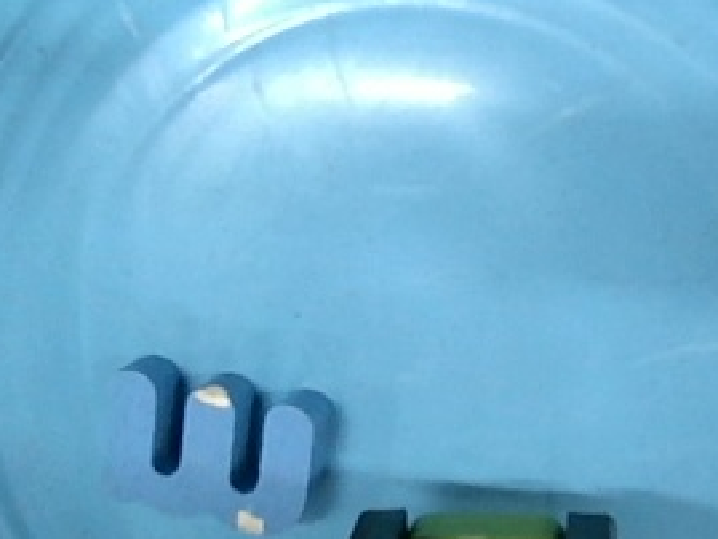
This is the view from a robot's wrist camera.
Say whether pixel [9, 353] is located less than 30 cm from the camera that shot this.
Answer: yes
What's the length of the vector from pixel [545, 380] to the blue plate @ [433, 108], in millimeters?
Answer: 47 mm
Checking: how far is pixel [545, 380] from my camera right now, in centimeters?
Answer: 16.6 cm
